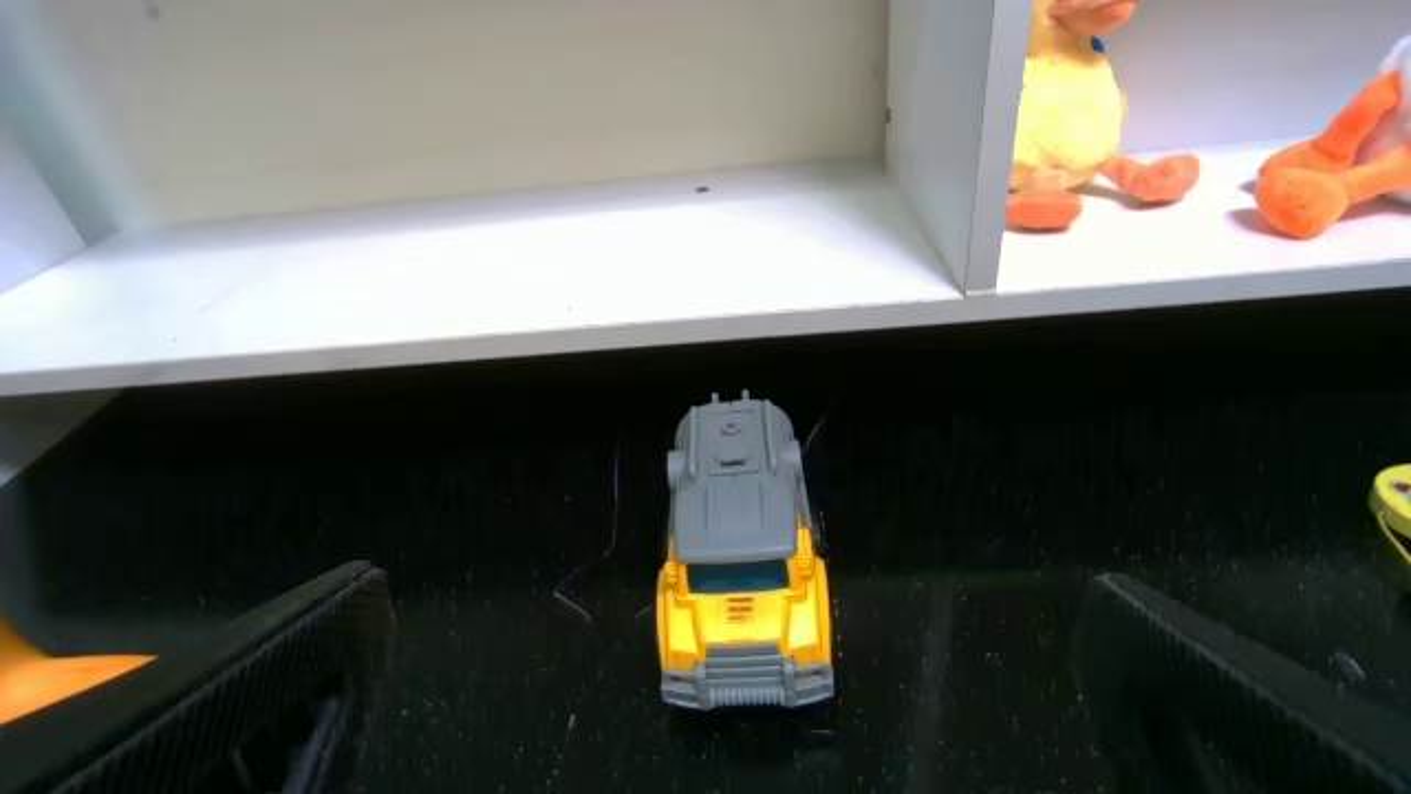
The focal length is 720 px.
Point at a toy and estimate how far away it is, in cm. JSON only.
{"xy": [741, 583], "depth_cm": 23.1}
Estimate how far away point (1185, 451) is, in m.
0.338
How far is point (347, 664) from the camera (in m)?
0.089
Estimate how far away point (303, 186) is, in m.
0.477
